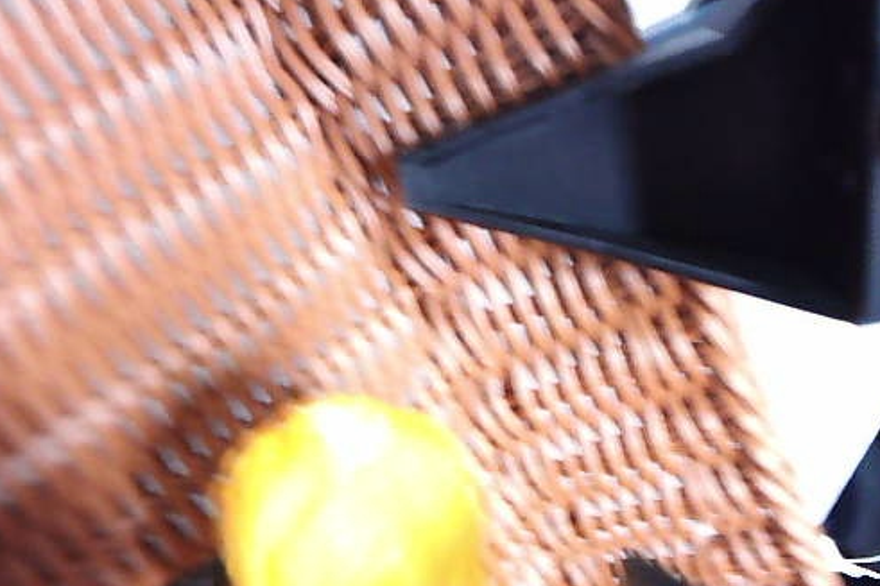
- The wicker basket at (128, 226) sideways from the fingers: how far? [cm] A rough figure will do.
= left 5
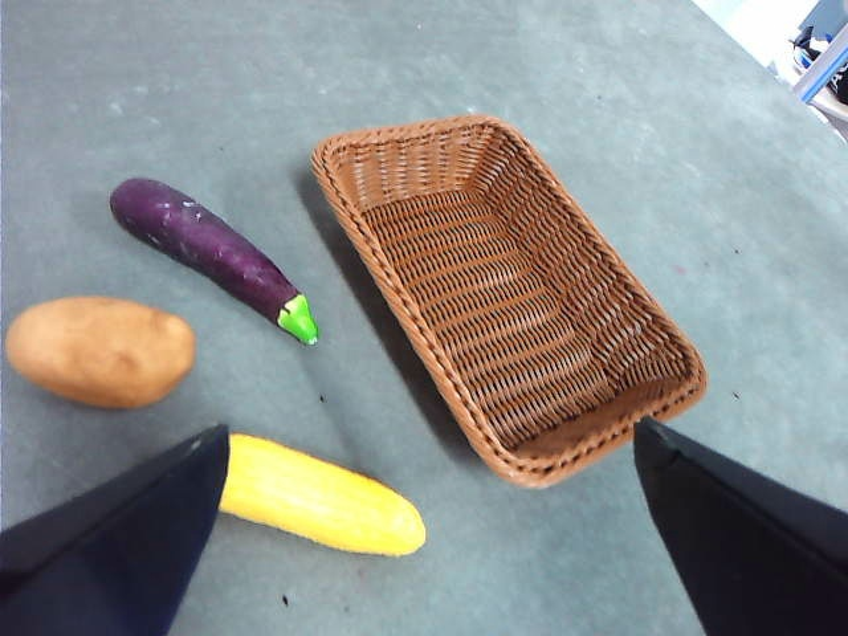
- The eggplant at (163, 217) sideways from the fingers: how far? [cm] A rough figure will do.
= left 18
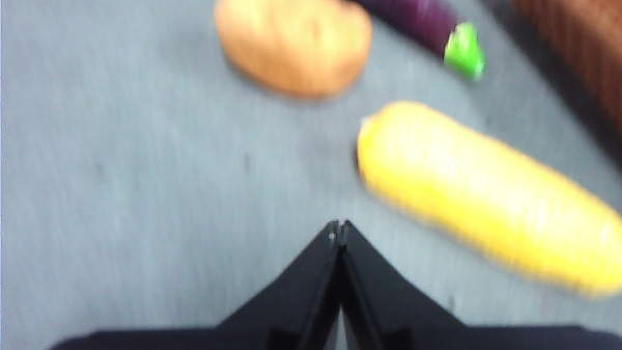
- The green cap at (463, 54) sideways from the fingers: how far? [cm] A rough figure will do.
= right 8
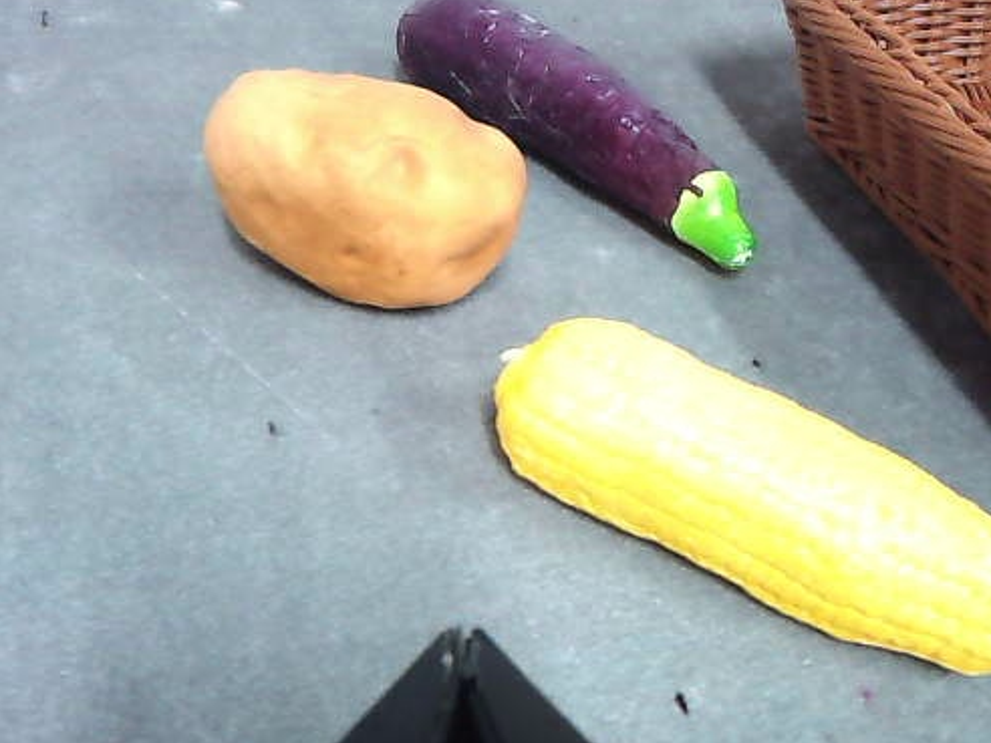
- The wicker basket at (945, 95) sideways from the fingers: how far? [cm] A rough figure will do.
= right 14
